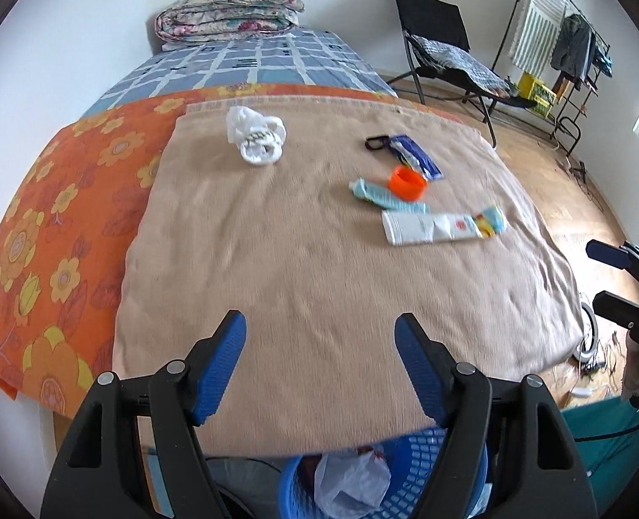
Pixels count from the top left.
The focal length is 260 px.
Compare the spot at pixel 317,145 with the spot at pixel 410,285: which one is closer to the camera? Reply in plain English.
The spot at pixel 410,285.

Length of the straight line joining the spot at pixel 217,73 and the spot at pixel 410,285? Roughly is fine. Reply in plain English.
Approximately 0.77m.

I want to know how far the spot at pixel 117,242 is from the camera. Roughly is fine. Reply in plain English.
0.24m, roughly.

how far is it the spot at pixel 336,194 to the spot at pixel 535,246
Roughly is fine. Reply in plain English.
It comes to 0.34m.

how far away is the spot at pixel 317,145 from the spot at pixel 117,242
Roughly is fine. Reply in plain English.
Somewhere around 0.30m.

